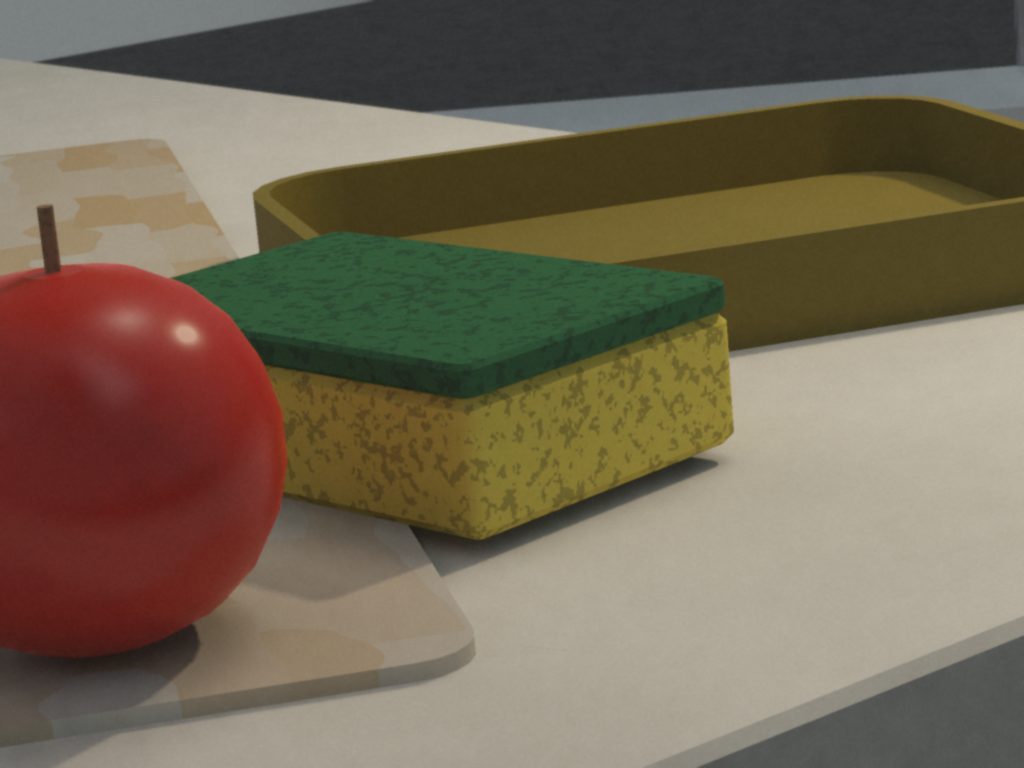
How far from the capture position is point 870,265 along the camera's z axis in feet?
1.99

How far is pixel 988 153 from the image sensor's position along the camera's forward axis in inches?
28.11

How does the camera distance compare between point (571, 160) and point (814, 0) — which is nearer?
point (571, 160)

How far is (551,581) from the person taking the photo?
1.539 feet

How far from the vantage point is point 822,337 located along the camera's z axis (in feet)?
1.99

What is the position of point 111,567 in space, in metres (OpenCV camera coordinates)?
(-0.058, 0.027, 0.418)

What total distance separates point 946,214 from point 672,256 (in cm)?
6.2

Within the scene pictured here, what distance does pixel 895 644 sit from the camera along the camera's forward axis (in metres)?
0.43

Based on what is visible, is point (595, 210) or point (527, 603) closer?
point (527, 603)

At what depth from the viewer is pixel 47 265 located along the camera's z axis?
0.44 m

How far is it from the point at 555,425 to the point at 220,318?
0.07 metres

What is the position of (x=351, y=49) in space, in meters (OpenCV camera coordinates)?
(-0.304, -0.633, 5.459)

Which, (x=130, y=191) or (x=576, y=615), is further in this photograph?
(x=130, y=191)

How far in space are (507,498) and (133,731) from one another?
90 mm

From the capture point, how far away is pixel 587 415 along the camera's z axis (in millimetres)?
496

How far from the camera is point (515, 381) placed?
0.48 meters

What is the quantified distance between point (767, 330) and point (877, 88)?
1.59 m
